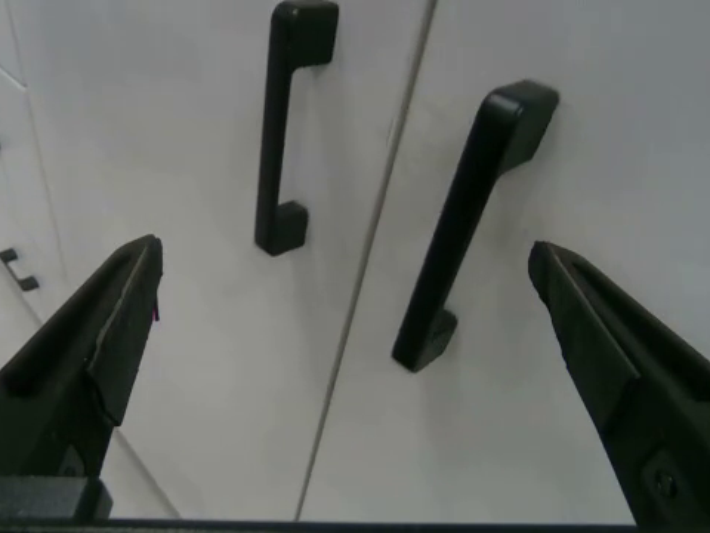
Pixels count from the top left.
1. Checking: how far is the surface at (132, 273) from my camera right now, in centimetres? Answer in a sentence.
Along the camera's viewing axis, the surface at (132, 273) is 10.3 centimetres out.
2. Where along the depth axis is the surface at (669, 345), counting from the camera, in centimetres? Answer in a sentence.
Looking through the camera, the surface at (669, 345) is about 9.0 centimetres away.
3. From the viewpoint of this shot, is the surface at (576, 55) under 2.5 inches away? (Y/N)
N.
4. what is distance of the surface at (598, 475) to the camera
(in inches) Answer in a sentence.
The surface at (598, 475) sits 6.6 inches from the camera.
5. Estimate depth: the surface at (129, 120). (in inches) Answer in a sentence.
From where the picture was taken, the surface at (129, 120) is about 11.4 inches away.
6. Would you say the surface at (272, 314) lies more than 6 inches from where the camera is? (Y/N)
Y.
